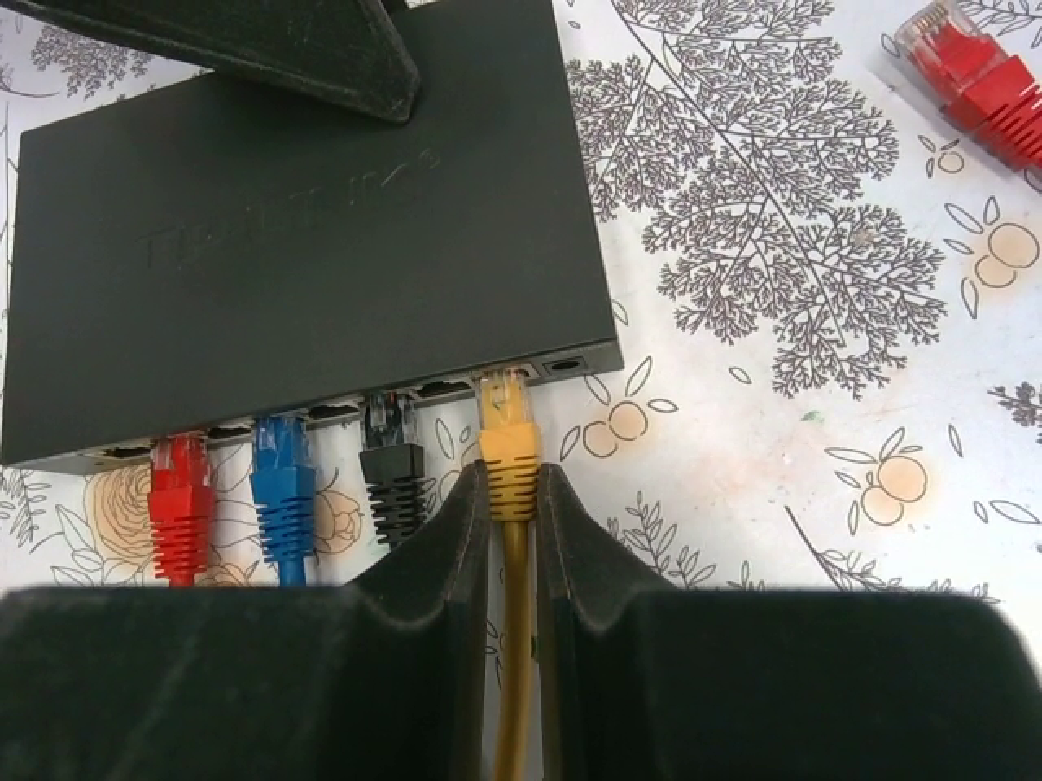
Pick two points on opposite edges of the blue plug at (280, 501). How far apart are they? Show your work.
True size: about 1.4 cm
Edges: (254, 501), (313, 501)
Apparent size = 313 - 254 = 59 px
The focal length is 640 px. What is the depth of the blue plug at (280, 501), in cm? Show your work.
Distance = focal length * true size / apparent size = 640 * 1.4 / 59 = 15.2 cm
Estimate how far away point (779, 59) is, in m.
0.17
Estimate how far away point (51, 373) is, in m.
0.16
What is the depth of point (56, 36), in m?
0.23
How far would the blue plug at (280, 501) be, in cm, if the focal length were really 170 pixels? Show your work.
Distance = focal length * true size / apparent size = 170 * 1.4 / 59 = 4.0 cm
